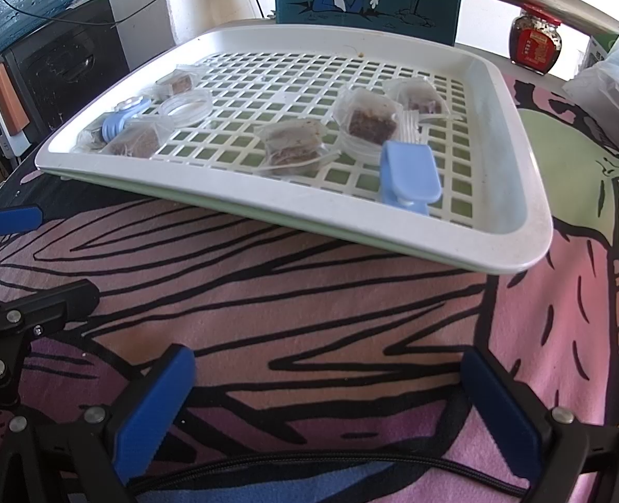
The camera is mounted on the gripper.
So how far away from us is the surface at column 324, row 329 in this picture?
[a] 4.7 inches
[b] 2.2 inches
[c] 3.2 inches
[d] 6.9 inches

a

depth of the surface at column 138, row 110
[a] 7.2 inches
[b] 14.8 inches

a

Camera distance of the surface at column 381, row 374?
[a] 6.6 inches
[b] 4.2 inches

b

How much farther from the camera is the surface at column 526, row 67 than the surface at column 347, row 299?
[a] 13.1 inches
[b] 7.9 inches
[c] 2.9 inches
[d] 4.8 inches

b

How far is the surface at column 187, row 154 beyond the surface at column 209, row 269 as seen from the camera?
[a] 0.7 inches
[b] 3.1 inches
[c] 6.7 inches
[d] 1.4 inches

d

Distance between the surface at column 526, row 67 and the surface at column 138, row 110 please
[a] 19.2 inches
[b] 38.7 inches

a

